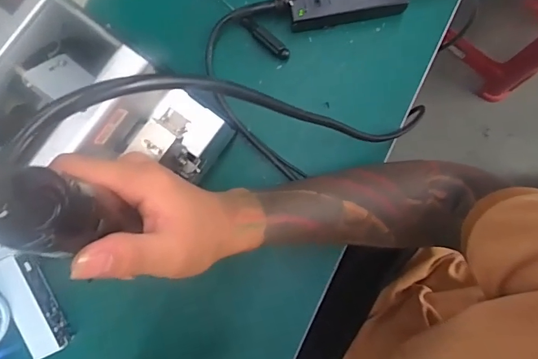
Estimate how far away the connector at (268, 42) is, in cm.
43.7
